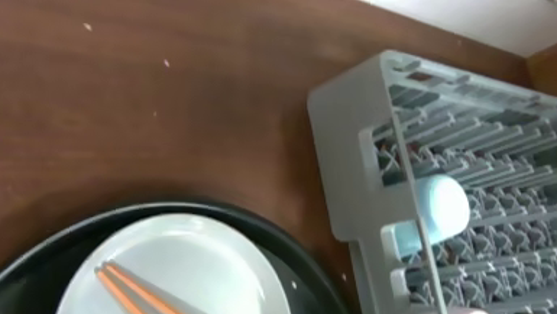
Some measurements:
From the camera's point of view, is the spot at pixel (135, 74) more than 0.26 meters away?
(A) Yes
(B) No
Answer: A
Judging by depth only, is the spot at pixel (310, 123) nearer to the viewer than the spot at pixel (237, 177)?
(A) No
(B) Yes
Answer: A
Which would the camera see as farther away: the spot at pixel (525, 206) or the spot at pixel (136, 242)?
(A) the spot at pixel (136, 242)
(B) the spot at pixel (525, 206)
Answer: B
